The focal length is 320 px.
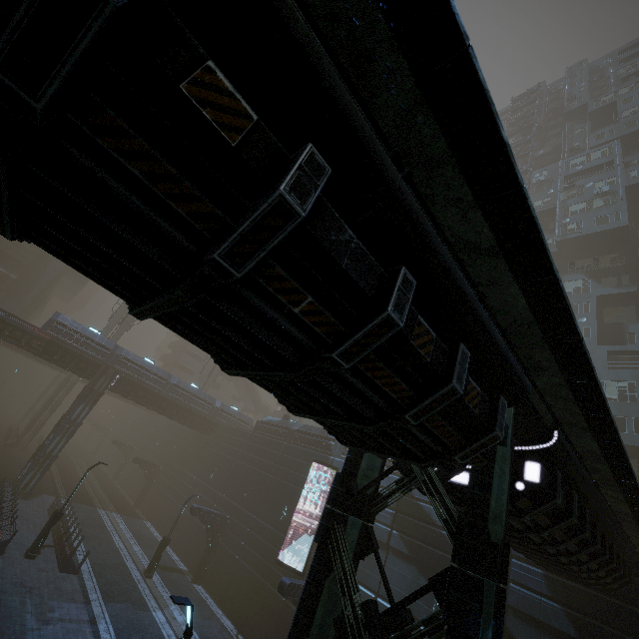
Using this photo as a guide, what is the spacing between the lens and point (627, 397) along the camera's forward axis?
26328mm

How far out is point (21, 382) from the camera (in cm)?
6906

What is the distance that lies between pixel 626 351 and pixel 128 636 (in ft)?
134

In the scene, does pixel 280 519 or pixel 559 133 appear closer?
pixel 280 519

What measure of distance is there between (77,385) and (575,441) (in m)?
94.0

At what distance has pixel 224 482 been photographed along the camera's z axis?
30969mm

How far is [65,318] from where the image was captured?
2891cm

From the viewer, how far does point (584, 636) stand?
1181 cm

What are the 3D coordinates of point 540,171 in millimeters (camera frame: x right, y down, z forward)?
(30262, -20288, 43719)

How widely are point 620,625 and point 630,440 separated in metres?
18.7

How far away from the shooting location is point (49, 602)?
51.9ft

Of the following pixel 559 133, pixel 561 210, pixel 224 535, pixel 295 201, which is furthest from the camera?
pixel 559 133

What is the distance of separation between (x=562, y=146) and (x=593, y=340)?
113 feet

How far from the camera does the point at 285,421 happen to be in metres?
31.3

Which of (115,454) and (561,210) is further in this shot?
(115,454)

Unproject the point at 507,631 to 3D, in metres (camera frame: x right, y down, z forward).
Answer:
(7.82, 12.96, 13.27)

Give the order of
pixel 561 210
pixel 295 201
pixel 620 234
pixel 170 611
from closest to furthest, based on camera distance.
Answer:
pixel 295 201 → pixel 170 611 → pixel 620 234 → pixel 561 210

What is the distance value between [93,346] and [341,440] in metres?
32.5

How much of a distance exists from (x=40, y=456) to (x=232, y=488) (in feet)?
53.6

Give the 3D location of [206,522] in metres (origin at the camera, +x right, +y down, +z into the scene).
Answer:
(-9.26, 16.59, 26.09)

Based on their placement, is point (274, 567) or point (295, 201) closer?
point (295, 201)

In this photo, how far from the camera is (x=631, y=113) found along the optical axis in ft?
136

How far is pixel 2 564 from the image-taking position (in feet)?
56.0
